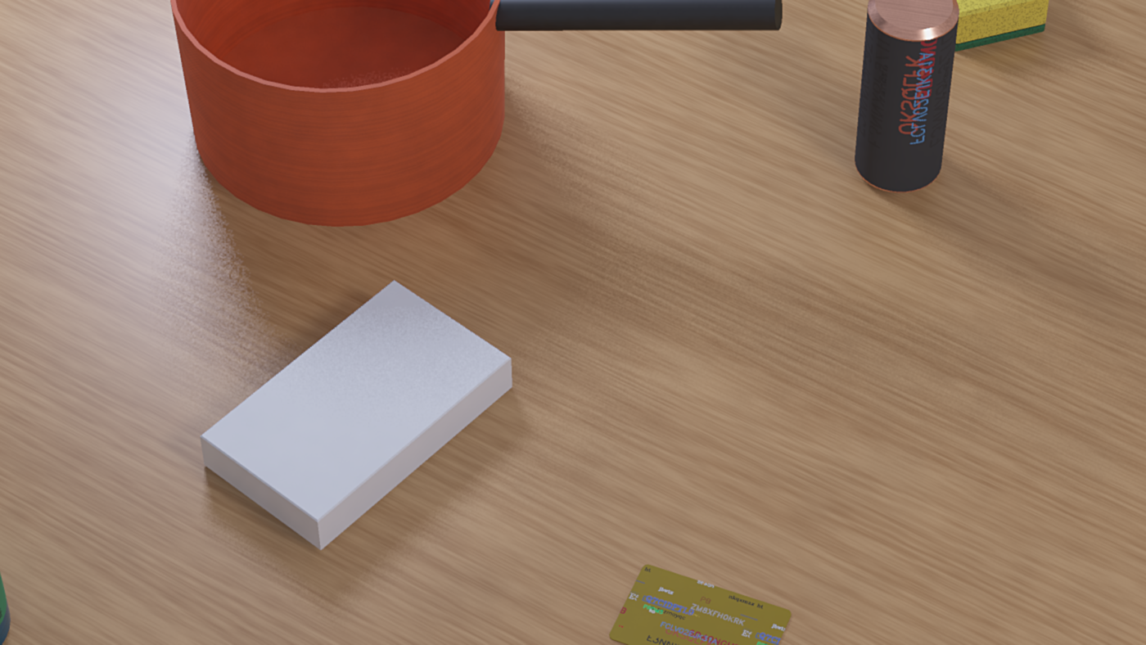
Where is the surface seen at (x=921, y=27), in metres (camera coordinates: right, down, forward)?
(0.200, -0.170, 1.765)

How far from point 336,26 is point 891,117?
1.232 ft

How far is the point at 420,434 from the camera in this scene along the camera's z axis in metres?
1.706

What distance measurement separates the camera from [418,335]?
175.5 centimetres

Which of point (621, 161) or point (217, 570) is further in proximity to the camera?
point (621, 161)

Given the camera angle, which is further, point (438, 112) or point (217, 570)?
point (438, 112)

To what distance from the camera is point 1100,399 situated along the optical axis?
69.05 inches

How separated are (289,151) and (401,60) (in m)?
0.160

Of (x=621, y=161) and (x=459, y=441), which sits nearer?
(x=459, y=441)

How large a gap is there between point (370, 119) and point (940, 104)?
33.6 cm

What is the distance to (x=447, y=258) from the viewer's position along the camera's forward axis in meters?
1.831

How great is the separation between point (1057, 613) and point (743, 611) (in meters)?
0.169

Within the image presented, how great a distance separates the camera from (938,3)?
5.835 feet

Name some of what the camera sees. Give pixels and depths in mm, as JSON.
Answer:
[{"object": "card", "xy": [694, 614], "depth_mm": 1654}, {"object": "can", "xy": [905, 92], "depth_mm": 1795}]

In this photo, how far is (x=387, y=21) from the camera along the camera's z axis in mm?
1963

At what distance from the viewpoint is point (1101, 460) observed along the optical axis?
1.724 meters

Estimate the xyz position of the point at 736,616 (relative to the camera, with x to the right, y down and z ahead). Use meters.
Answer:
(0.088, 0.158, 1.653)

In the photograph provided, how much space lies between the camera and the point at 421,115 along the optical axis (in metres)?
1.796
